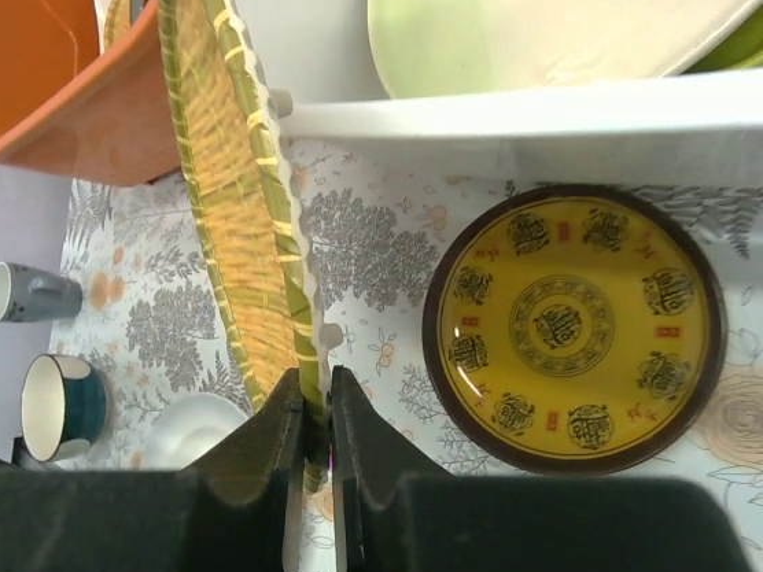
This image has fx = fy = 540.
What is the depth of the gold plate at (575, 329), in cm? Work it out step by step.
Real size ~ 14.9 cm
Opposite edges: (423, 329), (725, 329)
Size in pixels = 725 - 423 = 302 px
Depth = focal length * real size / size in pixels = 540 * 14.9 / 302 = 26.6 cm
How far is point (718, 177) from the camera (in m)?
0.22
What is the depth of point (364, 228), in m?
0.39
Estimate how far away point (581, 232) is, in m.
0.28
